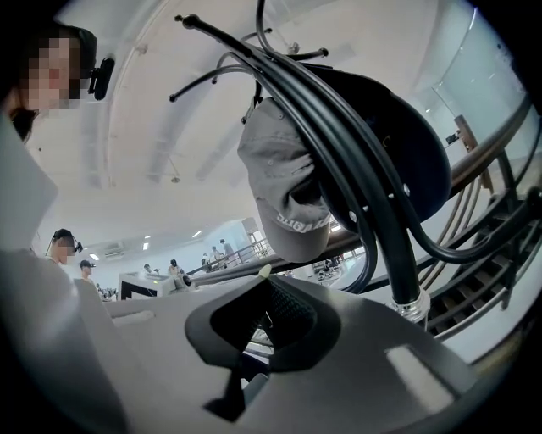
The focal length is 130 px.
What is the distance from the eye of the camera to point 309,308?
2.39 inches

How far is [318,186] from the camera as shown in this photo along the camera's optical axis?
0.14 m

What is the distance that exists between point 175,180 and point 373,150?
314.7 cm

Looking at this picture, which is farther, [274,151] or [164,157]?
[164,157]

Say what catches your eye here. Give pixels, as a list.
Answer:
- black cap (398,145)

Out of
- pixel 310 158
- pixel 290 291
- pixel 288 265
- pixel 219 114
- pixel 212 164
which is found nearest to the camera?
pixel 290 291

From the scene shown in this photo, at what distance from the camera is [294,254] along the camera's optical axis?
20.5cm

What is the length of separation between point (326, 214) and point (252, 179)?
9.6 centimetres

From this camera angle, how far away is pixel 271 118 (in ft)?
0.47

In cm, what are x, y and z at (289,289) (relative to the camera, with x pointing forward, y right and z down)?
(7.8, 1.3, 5.1)

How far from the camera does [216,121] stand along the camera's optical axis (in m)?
2.27

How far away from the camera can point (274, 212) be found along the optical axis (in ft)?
0.52

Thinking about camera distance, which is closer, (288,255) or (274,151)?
(274,151)

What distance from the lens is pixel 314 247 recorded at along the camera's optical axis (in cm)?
19.8

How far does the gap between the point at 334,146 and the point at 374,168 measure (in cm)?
4.1

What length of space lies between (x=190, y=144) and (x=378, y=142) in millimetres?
3377

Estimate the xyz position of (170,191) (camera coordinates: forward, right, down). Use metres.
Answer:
(3.204, -2.917, -0.630)

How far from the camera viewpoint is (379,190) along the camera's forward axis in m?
0.09
